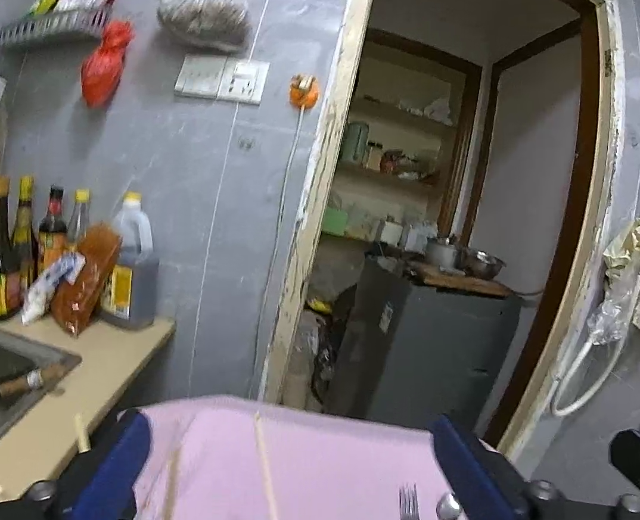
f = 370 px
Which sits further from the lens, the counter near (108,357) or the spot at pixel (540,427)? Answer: the spot at pixel (540,427)
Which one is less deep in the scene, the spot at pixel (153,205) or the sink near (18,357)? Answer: the sink near (18,357)
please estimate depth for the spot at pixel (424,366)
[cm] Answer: ~117.4 centimetres
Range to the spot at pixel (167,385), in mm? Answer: ~740 millimetres
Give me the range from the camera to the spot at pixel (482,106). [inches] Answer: ~71.4 inches
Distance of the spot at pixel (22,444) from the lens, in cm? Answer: ~26.7 centimetres
